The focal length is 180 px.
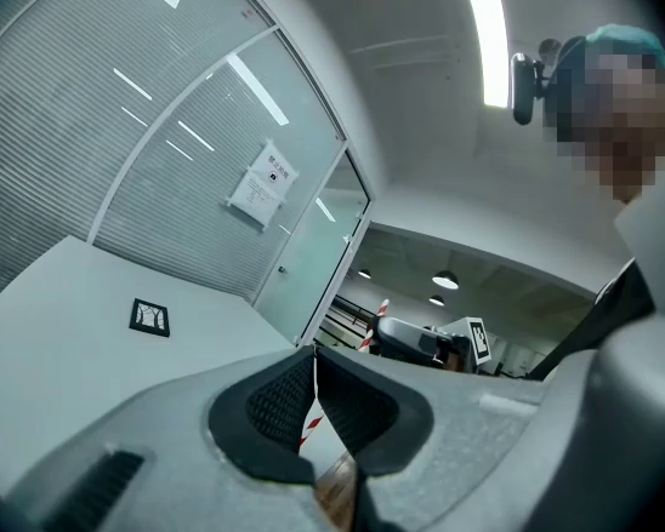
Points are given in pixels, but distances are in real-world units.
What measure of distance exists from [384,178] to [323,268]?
59.17 inches

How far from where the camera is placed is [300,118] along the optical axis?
1072 millimetres

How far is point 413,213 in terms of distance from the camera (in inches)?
86.20

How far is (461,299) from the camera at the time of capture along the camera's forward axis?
5502 millimetres

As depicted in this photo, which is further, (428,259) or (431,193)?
(428,259)

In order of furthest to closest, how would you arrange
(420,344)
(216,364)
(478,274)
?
1. (478,274)
2. (216,364)
3. (420,344)

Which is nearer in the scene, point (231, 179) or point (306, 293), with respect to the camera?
point (231, 179)

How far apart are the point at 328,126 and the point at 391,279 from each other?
540.3cm

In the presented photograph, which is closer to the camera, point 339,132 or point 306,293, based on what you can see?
point 339,132

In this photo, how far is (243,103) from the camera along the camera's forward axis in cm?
74.1

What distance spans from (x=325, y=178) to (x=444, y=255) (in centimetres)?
450.5

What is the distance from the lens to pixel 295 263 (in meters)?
2.095

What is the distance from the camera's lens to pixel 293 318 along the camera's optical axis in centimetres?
218.9

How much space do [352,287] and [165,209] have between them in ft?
19.526

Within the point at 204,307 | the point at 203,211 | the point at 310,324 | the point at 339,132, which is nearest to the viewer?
the point at 204,307

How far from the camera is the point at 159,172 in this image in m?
0.574

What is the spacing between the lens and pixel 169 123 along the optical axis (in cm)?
50.8

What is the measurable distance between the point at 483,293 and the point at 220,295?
7086 millimetres

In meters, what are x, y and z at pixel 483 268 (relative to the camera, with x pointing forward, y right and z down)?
(4.305, 4.130, 0.097)

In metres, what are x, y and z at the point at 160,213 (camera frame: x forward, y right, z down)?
(0.647, -0.828, -0.251)

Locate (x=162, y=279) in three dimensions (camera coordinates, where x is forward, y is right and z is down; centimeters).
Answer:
(63.8, -78.0, 7.0)

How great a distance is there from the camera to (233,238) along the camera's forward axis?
103.1 cm

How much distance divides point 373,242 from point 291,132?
5.008 meters
